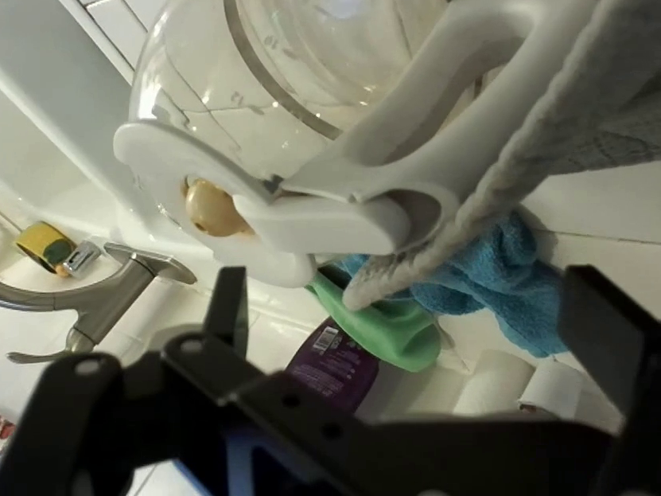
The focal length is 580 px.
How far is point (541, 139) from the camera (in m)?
0.147
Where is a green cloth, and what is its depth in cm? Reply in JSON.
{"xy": [391, 327], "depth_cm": 52.0}
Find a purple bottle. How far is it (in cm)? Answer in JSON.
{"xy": [331, 365], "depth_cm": 60.4}
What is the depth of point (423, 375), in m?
0.615
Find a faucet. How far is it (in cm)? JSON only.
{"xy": [101, 299], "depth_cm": 87.8}
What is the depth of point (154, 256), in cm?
87.3
